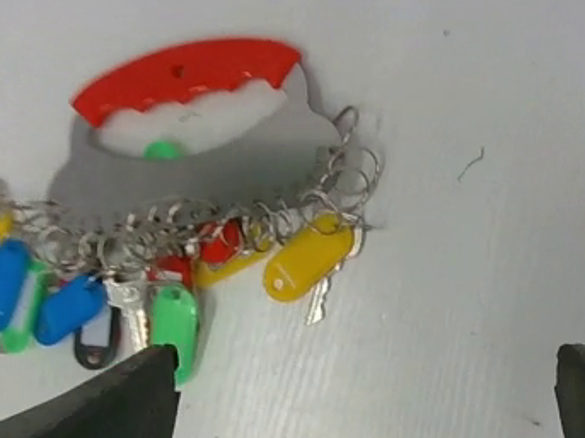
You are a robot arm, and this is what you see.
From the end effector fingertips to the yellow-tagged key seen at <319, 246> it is 14.9 cm.
